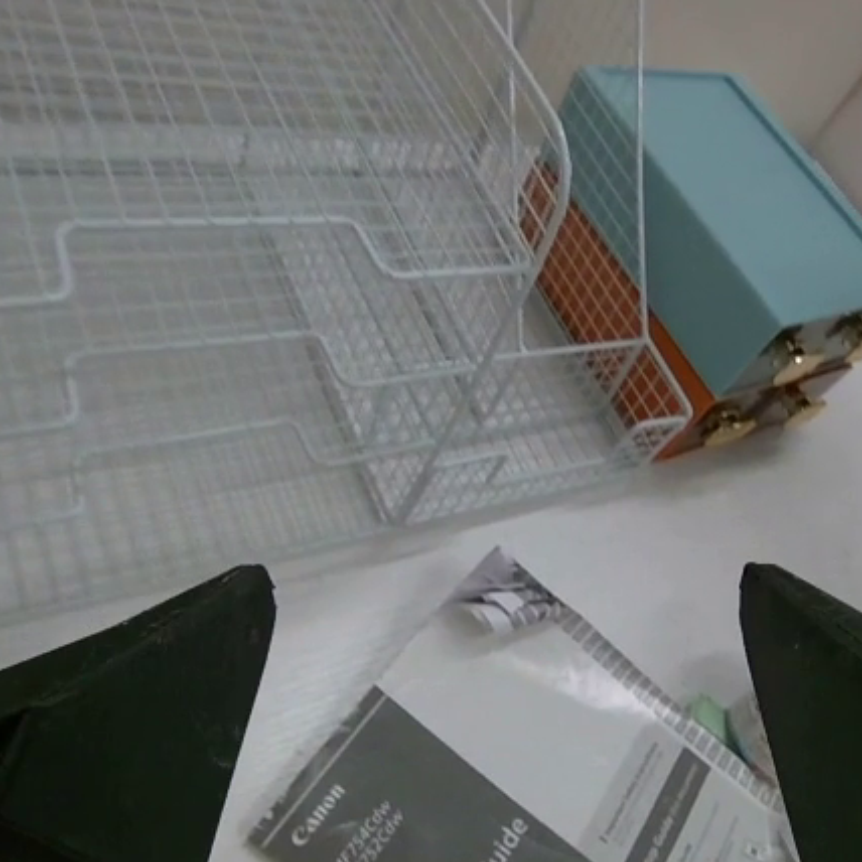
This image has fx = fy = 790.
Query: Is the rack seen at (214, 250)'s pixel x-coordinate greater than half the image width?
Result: no
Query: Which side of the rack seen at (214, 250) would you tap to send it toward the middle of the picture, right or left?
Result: left
